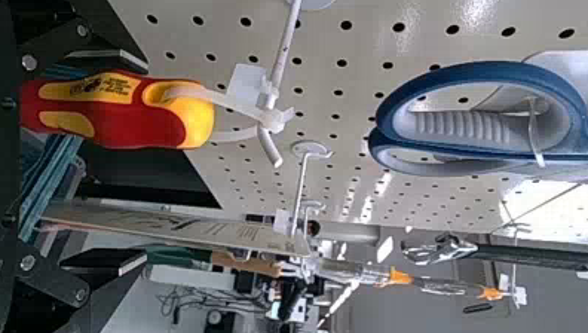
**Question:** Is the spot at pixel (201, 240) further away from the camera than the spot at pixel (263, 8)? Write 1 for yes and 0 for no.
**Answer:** 1

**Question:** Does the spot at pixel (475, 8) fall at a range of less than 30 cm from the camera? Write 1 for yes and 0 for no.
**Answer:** 1

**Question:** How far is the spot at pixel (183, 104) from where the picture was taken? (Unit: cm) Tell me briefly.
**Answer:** The spot at pixel (183, 104) appears at a camera distance of 11.5 cm.

